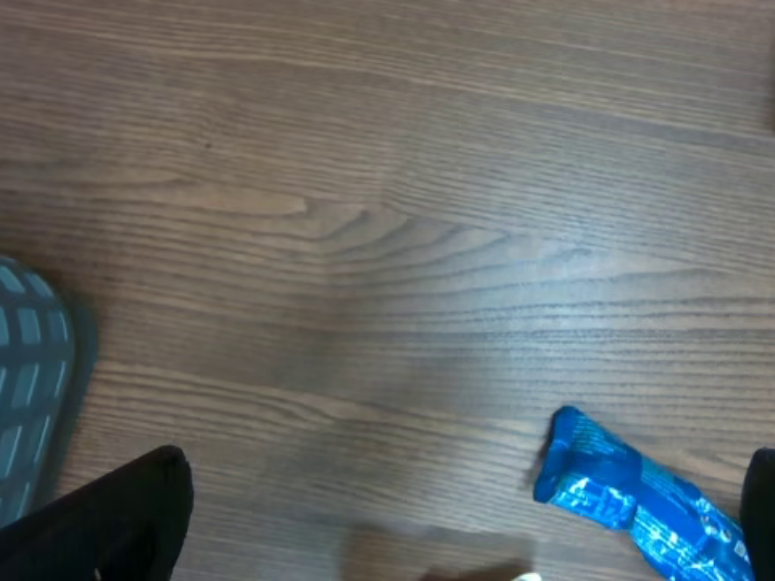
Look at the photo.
lateral move to align with the blue packet seen at column 599, row 481 - 8 centimetres to the right
wrist frame vert delta from the tool axis to the blue packet seen at column 599, row 481 - 16 centimetres down
gripper approach distance the blue packet seen at column 599, row 481 - 16 centimetres
